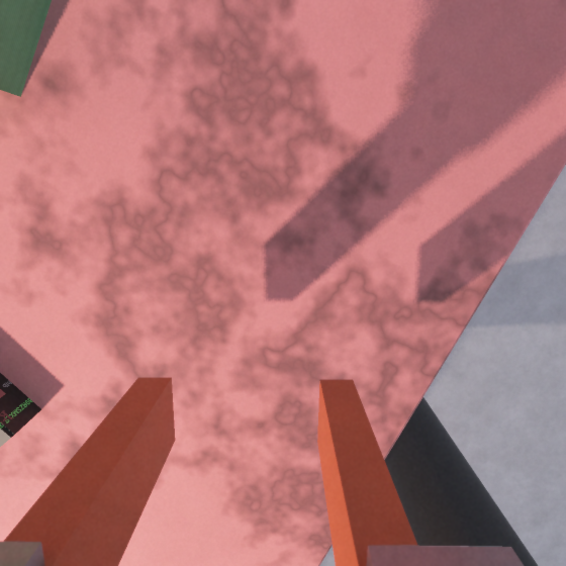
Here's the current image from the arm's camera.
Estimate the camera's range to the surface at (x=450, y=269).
About 5.4 inches.
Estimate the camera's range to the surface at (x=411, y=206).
About 5.2 inches.
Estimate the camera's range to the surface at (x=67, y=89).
About 4.8 inches.
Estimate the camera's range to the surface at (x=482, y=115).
About 4.9 inches.
